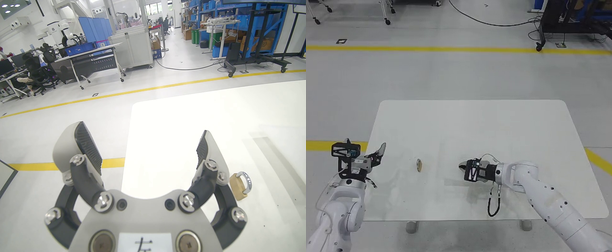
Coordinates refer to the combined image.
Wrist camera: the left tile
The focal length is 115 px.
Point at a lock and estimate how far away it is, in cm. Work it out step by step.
Location: (239, 187)
Opposite edges: (237, 173), (245, 196)
Size in pixels = √((245 - 237)² + (196 - 173)²) = 24 px
Actual size ≈ 4.5 cm
Distance from the camera = focal length × actual size / size in pixels = 115 × 4.5 / 24 = 21.6 cm
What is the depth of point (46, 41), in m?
3.722
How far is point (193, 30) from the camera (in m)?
4.504
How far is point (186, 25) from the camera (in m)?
6.056
